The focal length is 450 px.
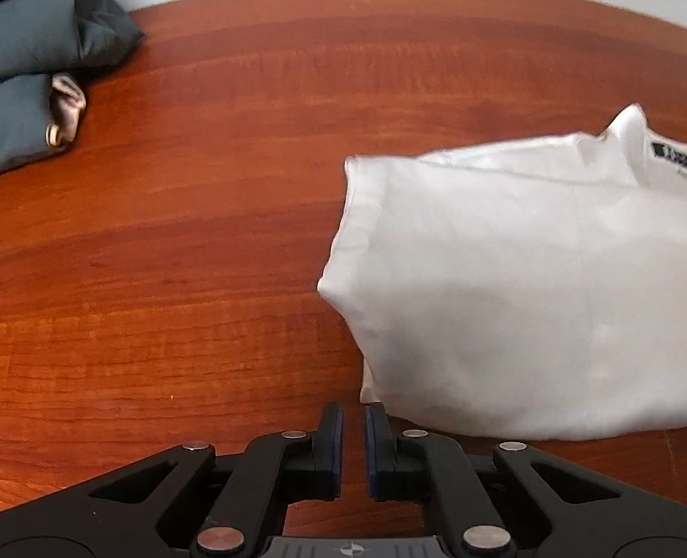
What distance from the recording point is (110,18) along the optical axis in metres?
0.349

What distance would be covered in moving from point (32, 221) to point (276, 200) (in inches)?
7.48

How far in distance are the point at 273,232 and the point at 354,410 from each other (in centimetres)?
11.4

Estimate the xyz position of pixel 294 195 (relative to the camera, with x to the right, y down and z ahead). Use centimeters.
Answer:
(-3.0, -5.1, 27.6)

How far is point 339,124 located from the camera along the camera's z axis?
31.0 centimetres

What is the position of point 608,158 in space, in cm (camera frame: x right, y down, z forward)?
(18.9, -9.0, 27.6)

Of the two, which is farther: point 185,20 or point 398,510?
point 185,20

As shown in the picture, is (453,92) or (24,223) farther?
(453,92)

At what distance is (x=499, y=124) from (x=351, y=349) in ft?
0.683

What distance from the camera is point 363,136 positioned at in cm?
30.2

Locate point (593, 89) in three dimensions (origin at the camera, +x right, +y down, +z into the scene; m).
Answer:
(0.229, -0.179, 0.345)

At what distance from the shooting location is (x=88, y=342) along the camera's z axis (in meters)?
0.226

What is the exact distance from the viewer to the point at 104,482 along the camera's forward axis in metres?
0.072

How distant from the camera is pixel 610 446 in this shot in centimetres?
19.1

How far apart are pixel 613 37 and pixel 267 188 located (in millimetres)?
457

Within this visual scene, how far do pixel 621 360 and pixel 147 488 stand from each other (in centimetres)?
20.5

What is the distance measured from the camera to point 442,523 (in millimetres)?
64

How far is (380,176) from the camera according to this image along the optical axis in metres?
0.212

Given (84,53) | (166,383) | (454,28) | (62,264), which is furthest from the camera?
(454,28)

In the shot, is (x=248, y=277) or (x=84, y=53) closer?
(x=248, y=277)

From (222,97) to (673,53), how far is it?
55.0 centimetres

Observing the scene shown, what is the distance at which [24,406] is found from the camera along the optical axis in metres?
0.204

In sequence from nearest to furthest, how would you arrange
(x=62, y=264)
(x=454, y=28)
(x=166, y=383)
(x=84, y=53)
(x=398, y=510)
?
(x=398, y=510)
(x=166, y=383)
(x=62, y=264)
(x=84, y=53)
(x=454, y=28)
